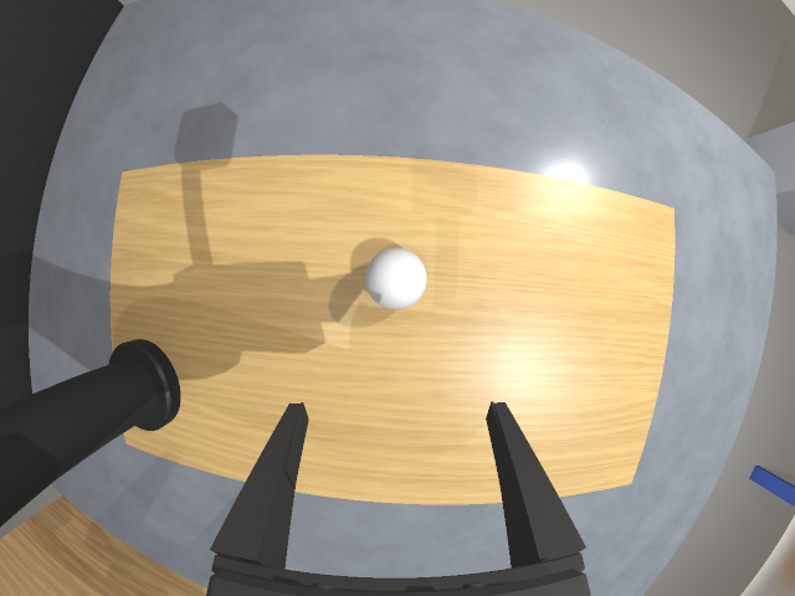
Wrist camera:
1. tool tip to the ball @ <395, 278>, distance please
4.1 in
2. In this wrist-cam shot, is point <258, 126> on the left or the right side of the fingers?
left
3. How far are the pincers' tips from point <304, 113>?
9.8 in
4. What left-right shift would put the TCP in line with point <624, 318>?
8.1 in right
